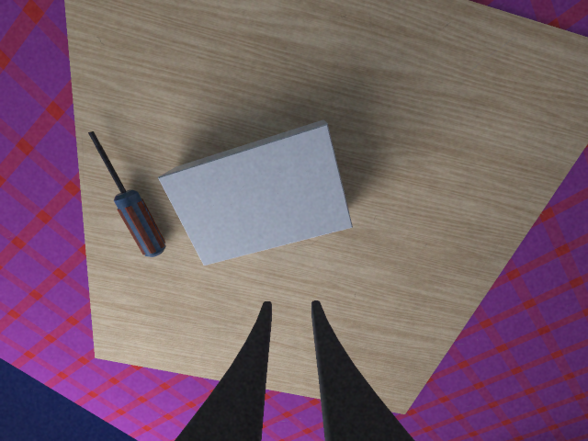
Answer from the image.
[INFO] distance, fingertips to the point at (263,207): 0.105 meters.
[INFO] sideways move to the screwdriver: 0.124 meters to the left.
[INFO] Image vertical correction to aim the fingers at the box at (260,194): Up.
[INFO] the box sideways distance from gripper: 0.021 meters to the left.
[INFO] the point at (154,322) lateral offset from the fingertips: 0.144 meters to the left.
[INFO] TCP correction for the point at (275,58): 0.010 meters to the left / 0.102 meters up.
